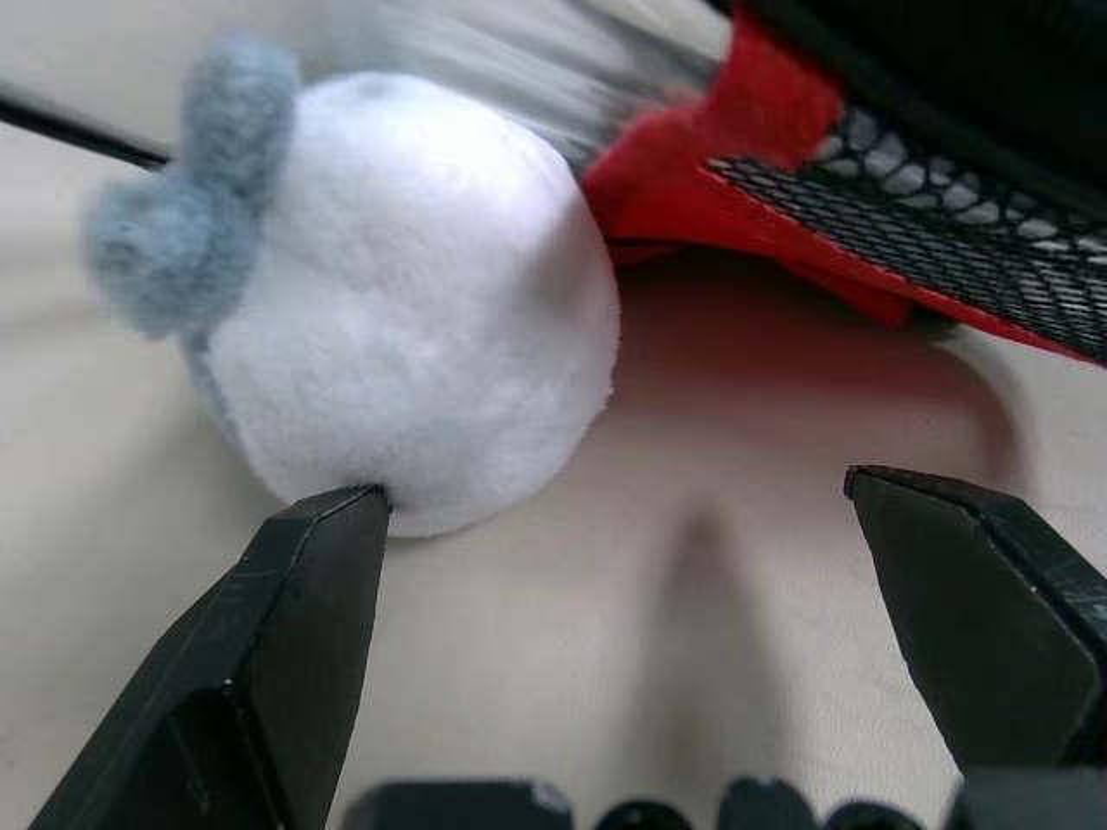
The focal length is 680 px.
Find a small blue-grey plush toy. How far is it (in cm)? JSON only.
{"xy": [371, 260], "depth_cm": 9.0}
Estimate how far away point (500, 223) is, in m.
0.097
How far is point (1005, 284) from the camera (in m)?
0.105
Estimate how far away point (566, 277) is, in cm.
10.8
